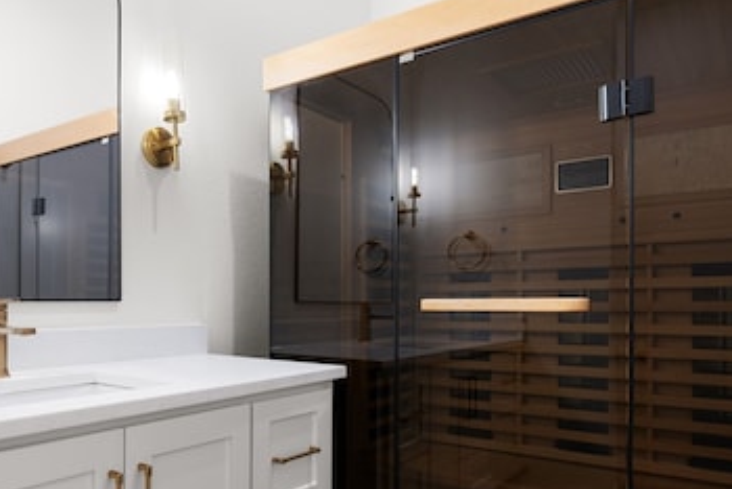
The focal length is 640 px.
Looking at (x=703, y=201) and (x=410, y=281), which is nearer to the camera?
(x=703, y=201)

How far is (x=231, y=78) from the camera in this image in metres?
2.14

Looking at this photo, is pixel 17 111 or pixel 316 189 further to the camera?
pixel 316 189

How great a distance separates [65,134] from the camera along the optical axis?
62.4 inches

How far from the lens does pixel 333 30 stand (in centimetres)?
266

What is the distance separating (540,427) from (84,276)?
120 cm

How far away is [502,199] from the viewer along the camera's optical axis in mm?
1610

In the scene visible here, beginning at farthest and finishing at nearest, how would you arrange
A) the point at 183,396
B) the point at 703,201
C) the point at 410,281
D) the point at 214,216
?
the point at 214,216
the point at 410,281
the point at 703,201
the point at 183,396

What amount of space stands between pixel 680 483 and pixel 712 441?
106 millimetres

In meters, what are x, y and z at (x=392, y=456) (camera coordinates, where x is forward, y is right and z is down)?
(1.73, 0.07, 0.58)

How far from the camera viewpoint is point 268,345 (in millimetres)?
2128

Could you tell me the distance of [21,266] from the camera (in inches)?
56.8

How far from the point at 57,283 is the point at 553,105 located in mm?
1255

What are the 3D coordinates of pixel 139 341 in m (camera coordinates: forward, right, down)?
(1.69, -0.63, 0.27)

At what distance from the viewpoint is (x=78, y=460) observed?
0.97 metres

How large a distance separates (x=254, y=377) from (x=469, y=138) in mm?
788

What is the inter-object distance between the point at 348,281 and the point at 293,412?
455 millimetres

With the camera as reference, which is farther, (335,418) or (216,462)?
(335,418)

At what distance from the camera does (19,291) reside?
56.1 inches

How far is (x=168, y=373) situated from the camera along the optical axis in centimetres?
148

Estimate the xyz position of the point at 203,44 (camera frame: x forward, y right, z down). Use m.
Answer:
(2.04, -0.52, -0.63)

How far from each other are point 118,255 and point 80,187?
0.69 ft

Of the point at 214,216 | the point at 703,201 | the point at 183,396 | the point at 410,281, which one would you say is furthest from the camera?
the point at 214,216
